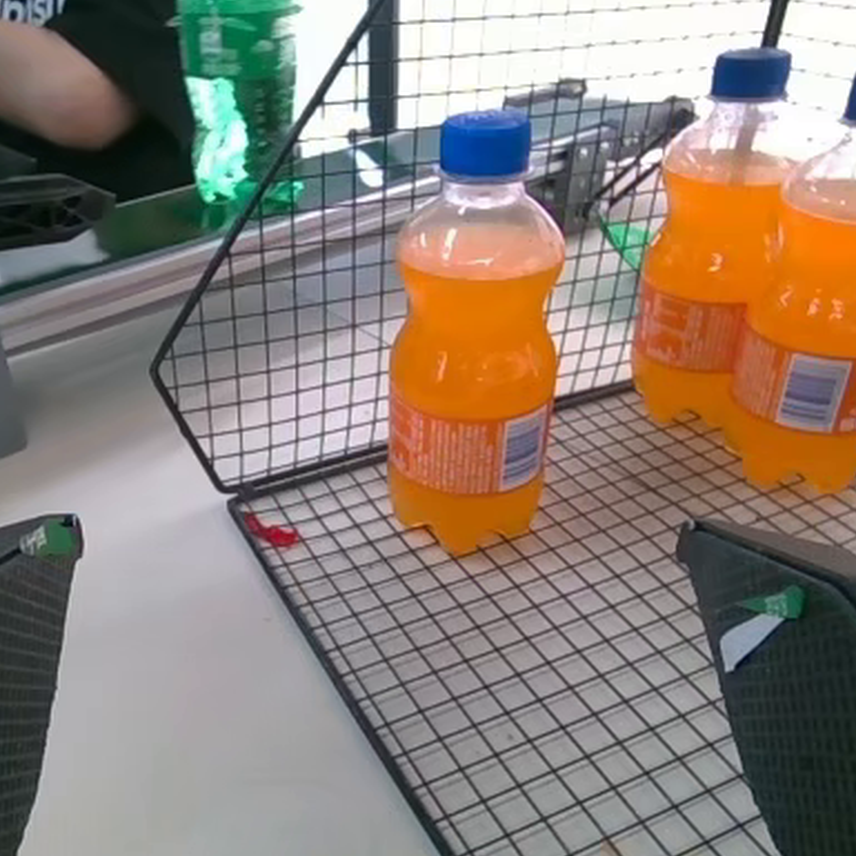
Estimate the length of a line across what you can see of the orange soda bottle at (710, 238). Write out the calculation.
Physical size ≈ 15.7 cm
Opposite edges: (656, 418), (768, 50)
Size in the image = √((768 - 656)² + (418 - 50)²) = 385 px
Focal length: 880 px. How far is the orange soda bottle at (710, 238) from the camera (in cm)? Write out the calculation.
Distance from the camera = focal length × physical size / size in the image = 880 × 15.7 / 385 = 35.9 cm
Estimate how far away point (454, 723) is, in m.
0.28
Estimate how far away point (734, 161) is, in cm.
35.2
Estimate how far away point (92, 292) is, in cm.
42.5
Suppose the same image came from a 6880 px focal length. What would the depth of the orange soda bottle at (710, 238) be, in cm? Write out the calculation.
Distance from the camera = focal length × physical size / size in the image = 6880 × 15.7 / 385 = 280.6 cm
